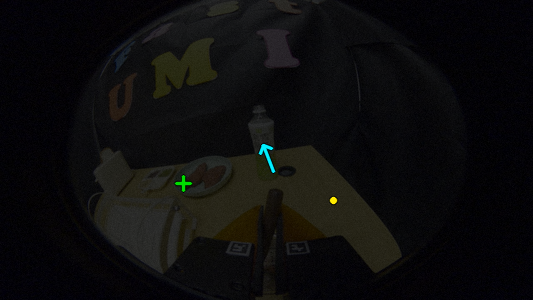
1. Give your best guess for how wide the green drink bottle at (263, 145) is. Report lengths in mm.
It measures about 46 mm.
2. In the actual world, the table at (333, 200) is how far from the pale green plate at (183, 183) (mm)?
Best guess: 397 mm.
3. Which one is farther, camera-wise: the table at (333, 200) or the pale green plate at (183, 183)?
The farther one is the pale green plate.
